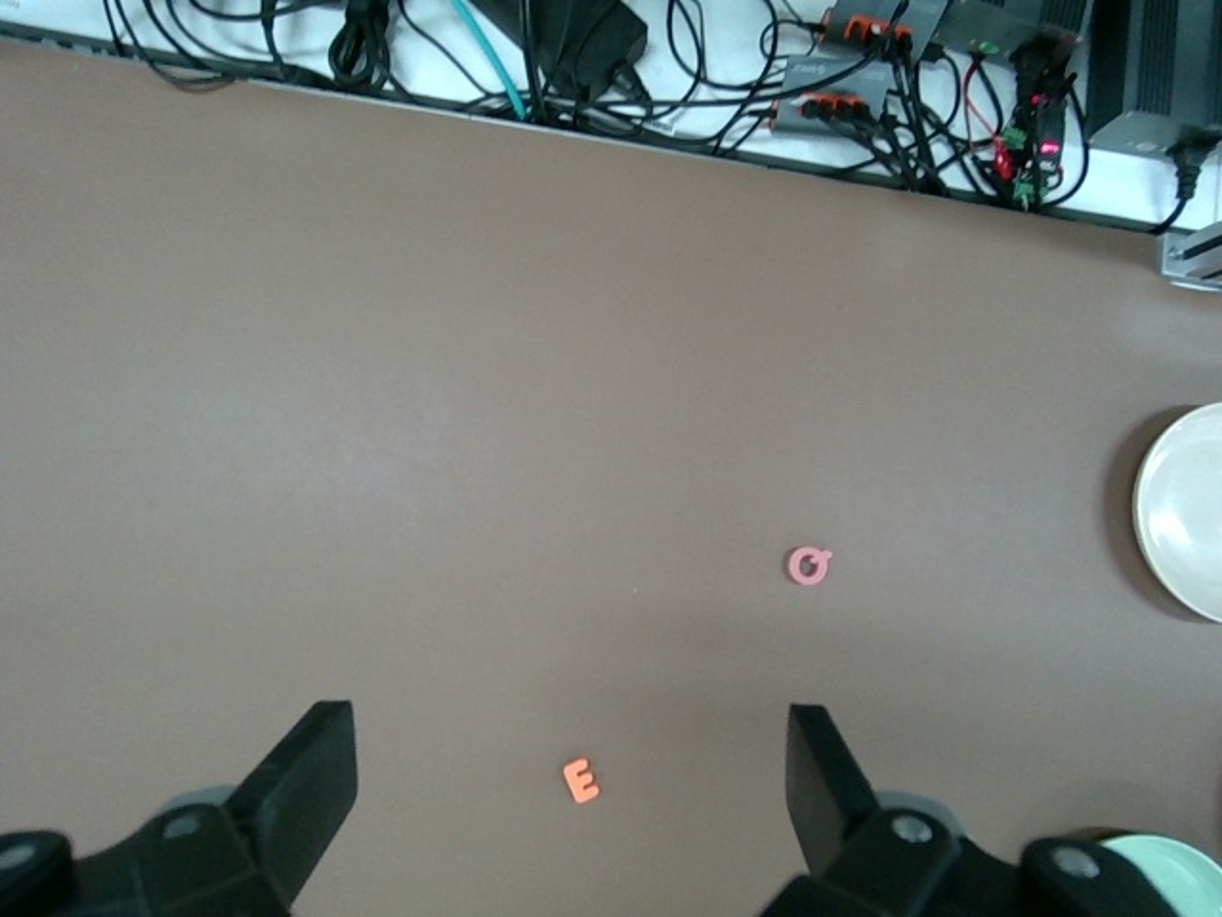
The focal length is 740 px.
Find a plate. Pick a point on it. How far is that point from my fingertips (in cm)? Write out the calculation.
Where the fingertips would meet: at (570, 746), depth ≈ 16.4 cm
Plate: at (1177, 495), depth ≈ 66.5 cm
Forward = object depth - fingertip depth = 66.5 - 16.4 = 50.1 cm
Right of the fingertips ≈ 51.8 cm
Down from the fingertips ≈ -3.6 cm
Total distance = √(forward² + right² + down²) = √(50.1² + 51.8² + (-3.6)²) = 72.2 cm
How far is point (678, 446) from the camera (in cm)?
64.1
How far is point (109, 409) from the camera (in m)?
0.61
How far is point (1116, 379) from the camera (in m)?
0.68
